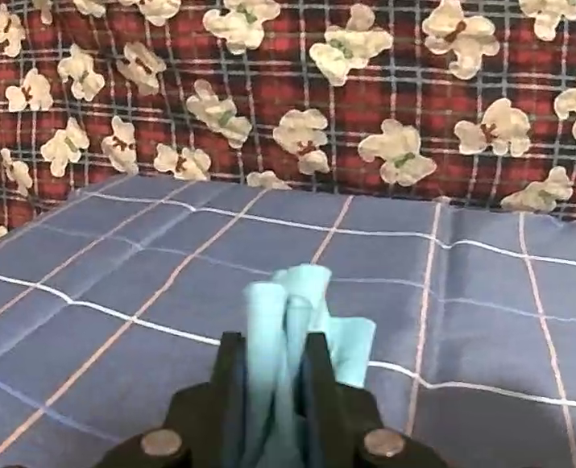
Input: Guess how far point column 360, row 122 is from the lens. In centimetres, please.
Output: About 46.5 centimetres.
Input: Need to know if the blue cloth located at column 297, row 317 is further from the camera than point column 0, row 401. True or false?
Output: False.
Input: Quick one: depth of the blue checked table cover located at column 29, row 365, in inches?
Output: About 9.7 inches.
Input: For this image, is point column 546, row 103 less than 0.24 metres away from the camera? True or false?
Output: False.
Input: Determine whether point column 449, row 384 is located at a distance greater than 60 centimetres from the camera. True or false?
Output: False.
